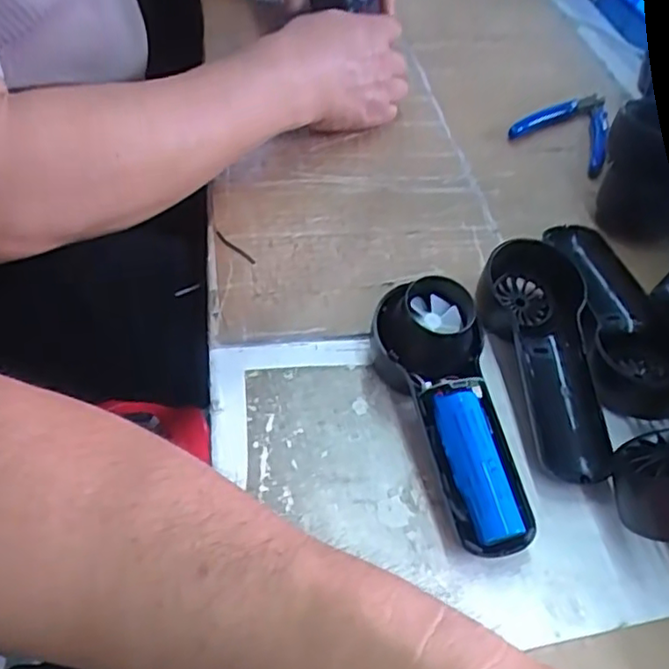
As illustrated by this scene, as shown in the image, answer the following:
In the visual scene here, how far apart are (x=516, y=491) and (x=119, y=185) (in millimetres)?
281

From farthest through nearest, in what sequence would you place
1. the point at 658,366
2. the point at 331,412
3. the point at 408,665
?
the point at 658,366, the point at 331,412, the point at 408,665

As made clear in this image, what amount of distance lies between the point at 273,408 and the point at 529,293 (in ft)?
0.601

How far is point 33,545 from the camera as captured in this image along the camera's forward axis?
0.230 meters

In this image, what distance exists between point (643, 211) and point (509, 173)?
10.4 centimetres

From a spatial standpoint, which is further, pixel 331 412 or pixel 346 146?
pixel 346 146

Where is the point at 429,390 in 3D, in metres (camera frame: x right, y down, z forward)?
(0.049, 0.028, 0.334)

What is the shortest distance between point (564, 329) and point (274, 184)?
0.228m

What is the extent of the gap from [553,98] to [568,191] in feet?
0.391

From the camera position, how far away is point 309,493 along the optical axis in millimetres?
329

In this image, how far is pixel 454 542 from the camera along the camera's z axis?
1.044 ft

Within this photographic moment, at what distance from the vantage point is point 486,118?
53.5 centimetres

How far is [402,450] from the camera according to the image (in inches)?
13.79

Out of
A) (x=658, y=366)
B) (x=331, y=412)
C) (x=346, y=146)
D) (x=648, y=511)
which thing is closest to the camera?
(x=648, y=511)

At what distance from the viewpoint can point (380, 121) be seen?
1.690ft

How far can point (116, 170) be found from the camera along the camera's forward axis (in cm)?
38.9

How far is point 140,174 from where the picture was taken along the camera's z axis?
396mm

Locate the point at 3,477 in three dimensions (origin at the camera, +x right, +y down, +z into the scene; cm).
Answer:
(-11.9, 5.1, 23.6)

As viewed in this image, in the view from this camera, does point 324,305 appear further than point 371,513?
Yes

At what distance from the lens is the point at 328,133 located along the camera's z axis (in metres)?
0.505

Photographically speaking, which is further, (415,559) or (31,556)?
(415,559)

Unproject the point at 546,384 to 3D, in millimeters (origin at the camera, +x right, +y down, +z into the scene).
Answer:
(120, 28, 370)

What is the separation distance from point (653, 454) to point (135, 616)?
9.71 inches
